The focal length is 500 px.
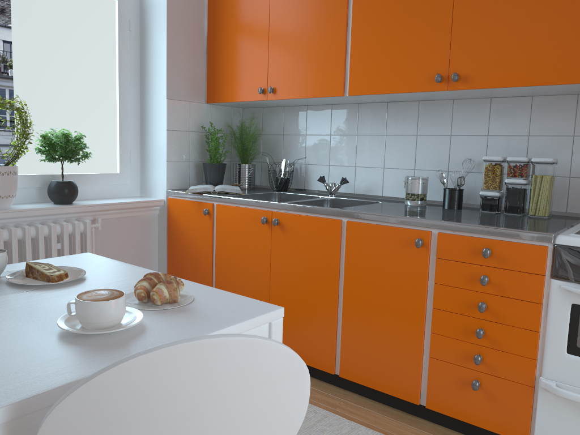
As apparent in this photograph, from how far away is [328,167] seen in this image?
3.12m

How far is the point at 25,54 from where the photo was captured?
261 centimetres

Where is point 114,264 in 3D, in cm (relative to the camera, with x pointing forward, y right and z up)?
(150, -48, -16)

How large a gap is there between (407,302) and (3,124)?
7.10 ft

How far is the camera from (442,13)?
88.4 inches

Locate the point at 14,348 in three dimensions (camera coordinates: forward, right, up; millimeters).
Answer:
(870, -451, -237)

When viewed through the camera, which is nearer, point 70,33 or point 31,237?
point 31,237

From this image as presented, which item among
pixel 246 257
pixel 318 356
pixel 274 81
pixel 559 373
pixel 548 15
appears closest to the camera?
pixel 559 373

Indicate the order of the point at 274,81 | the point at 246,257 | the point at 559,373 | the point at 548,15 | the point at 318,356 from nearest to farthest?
the point at 559,373
the point at 548,15
the point at 318,356
the point at 246,257
the point at 274,81

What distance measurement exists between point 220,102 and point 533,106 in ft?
5.84

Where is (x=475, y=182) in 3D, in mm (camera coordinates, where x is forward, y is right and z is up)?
(2559, 1022, 152)

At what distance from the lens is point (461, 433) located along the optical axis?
205cm

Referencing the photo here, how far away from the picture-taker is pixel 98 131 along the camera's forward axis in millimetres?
2979

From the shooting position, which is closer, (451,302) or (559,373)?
(559,373)

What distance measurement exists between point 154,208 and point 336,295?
1.35m

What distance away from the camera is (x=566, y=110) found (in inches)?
89.8

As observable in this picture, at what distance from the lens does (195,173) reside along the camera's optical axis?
326 cm

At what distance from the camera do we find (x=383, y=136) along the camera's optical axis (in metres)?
2.86

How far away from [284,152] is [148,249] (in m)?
1.08

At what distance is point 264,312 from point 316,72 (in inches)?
74.1

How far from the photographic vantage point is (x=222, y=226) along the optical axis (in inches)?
110

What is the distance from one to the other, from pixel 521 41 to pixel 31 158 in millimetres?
2437

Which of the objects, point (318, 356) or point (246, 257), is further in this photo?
point (246, 257)
